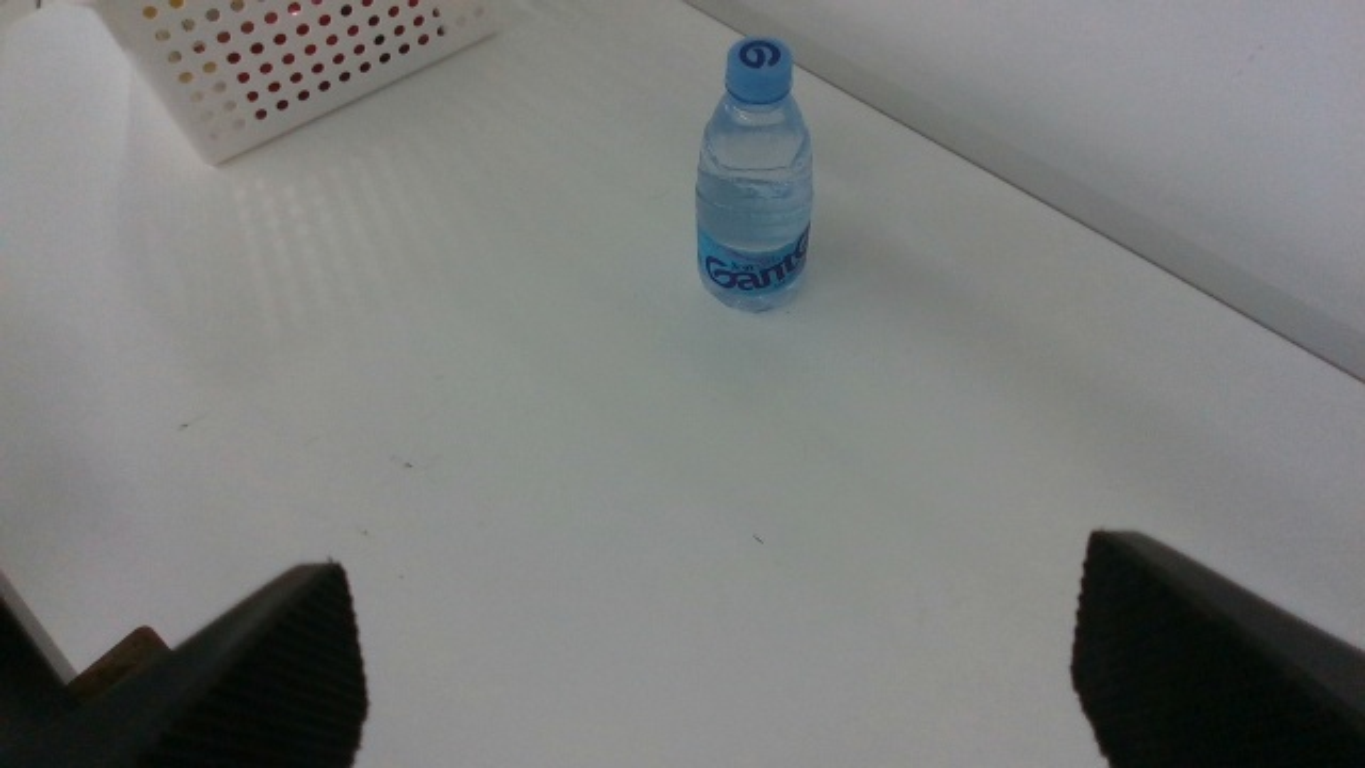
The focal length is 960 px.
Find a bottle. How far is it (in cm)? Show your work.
Position in the image: (756, 190)
Endpoints: (698, 174), (811, 174)
Apparent span = 811 - 698 = 113 px
Physical span ~ 6.0 cm
Depth = focal length * physical span / apparent span = 960 * 6.0 / 113 = 51.0 cm
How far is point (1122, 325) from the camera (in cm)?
57.3
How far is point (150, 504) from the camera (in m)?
0.520
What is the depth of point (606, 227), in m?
0.612
